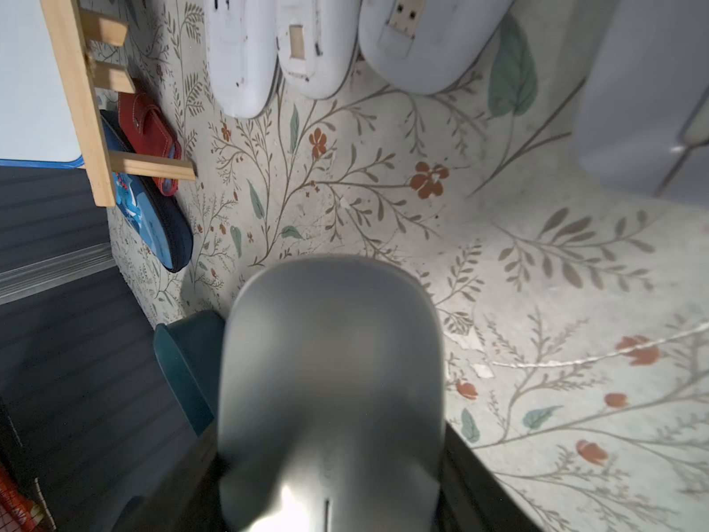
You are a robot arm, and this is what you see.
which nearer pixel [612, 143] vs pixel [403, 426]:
Pixel [403, 426].
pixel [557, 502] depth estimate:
6.8 inches.
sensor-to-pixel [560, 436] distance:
6.2 inches.
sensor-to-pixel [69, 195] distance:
21.3 inches.
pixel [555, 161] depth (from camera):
4.7 inches.
